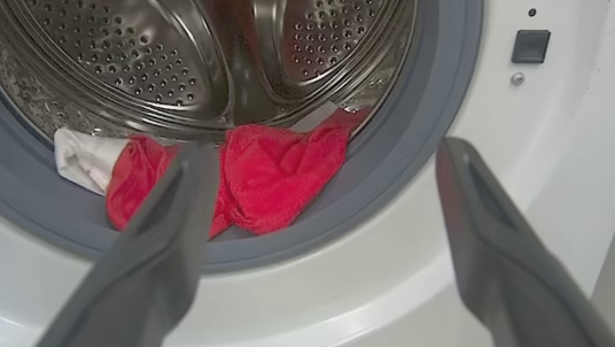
Which of the spot at (x=173, y=47) or the spot at (x=296, y=305) is the shorter distance from the camera?
spot at (x=296, y=305)
How far is the spot at (x=552, y=149) from me, looking through this camera, in centimetres? Digits only.
34.8
Estimate how far from the lens the spot at (x=483, y=60) is. Report lengths in centimetres. Digits only.
31.9
what is distance of the spot at (x=521, y=94) to the camera
Report lengths in centimetres. Digits only.
33.5
